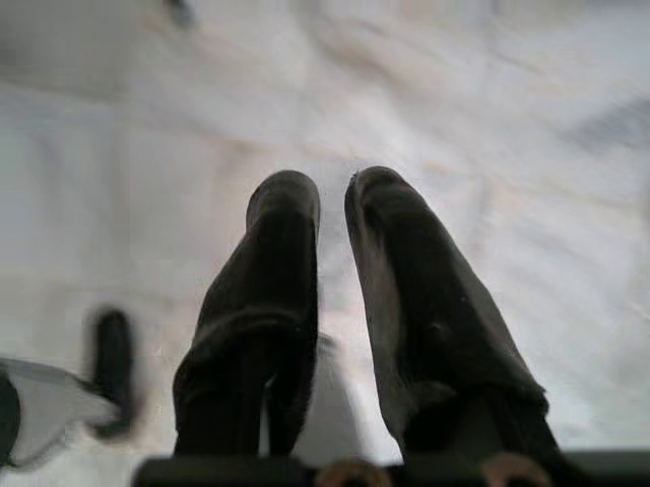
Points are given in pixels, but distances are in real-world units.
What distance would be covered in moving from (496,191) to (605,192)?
8.94 inches

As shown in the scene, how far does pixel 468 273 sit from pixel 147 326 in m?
0.639

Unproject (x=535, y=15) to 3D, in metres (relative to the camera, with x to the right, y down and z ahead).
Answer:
(0.390, -0.415, 0.740)

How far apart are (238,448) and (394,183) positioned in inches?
2.27

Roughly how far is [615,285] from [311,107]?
0.616 meters

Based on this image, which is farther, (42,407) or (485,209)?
(485,209)

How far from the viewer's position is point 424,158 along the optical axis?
25.45 inches

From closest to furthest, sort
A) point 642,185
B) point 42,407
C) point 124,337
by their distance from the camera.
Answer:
1. point 42,407
2. point 124,337
3. point 642,185

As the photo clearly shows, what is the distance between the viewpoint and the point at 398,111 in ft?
2.096

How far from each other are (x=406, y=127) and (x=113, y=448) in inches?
26.75

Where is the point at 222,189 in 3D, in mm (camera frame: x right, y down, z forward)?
(-155, -80, 629)

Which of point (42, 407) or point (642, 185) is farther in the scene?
point (642, 185)

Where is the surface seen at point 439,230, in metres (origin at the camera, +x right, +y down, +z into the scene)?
(0.022, -0.002, 0.077)

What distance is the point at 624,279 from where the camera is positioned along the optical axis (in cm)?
71.9

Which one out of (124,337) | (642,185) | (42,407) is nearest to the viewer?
(42,407)

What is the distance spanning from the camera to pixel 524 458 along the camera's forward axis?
60 millimetres

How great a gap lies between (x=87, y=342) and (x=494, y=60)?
0.802 metres

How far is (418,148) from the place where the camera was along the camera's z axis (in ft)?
2.115

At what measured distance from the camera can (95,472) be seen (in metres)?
0.628

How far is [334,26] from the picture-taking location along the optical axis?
625mm

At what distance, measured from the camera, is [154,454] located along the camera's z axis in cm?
63.9

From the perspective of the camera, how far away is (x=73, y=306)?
617mm
